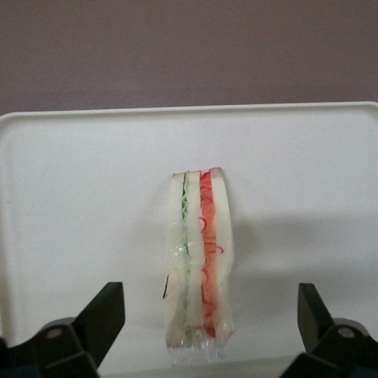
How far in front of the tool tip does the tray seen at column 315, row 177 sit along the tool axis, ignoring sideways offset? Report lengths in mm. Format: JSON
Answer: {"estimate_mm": 144}
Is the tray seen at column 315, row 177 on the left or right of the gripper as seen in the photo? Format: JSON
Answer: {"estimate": "right"}
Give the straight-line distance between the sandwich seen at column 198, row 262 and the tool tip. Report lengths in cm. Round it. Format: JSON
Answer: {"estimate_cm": 6}
